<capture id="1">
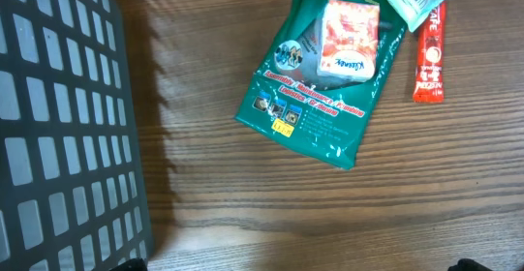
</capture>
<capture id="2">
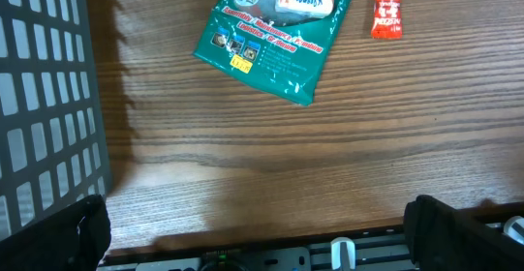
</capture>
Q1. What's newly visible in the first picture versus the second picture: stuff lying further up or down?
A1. Up.

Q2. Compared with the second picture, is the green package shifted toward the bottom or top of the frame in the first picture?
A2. Bottom.

